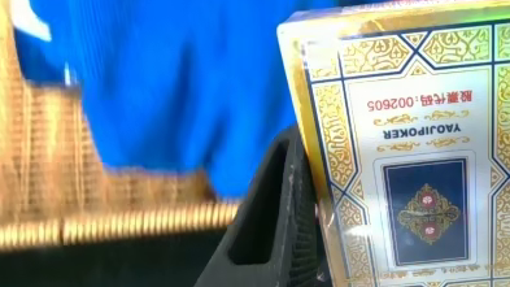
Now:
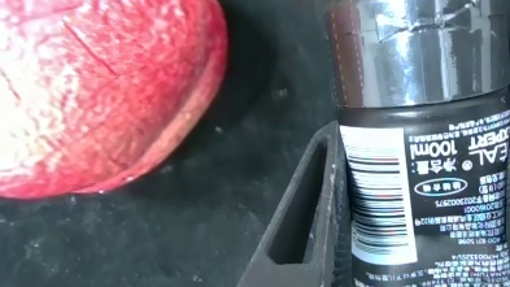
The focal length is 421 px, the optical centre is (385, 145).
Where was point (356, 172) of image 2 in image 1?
moved
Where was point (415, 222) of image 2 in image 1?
moved
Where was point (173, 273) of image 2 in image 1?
out of view
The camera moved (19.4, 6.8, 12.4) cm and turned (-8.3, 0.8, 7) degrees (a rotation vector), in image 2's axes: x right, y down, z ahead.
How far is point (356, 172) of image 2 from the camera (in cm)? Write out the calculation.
Match in image 1: it moved, so can't triangulate
Estimated depth ≈ 10.8 cm
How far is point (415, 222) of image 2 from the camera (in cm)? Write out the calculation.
Match in image 1: it moved, so can't triangulate
Estimated depth ≈ 10.5 cm
